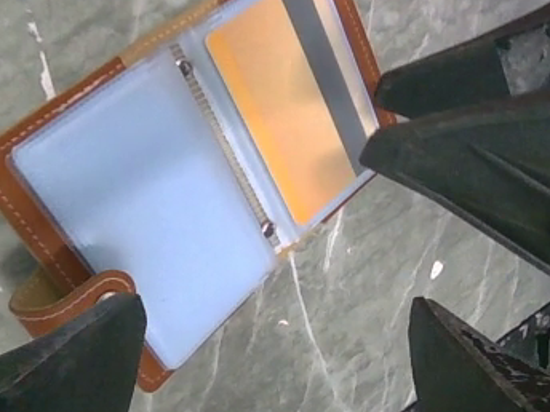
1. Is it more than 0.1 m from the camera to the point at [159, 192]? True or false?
True
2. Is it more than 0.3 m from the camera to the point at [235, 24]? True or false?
False
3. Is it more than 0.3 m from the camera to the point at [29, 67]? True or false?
False
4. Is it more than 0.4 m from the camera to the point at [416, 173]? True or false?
False
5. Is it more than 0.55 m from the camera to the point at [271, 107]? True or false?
False
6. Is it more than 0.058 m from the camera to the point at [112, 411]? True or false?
True
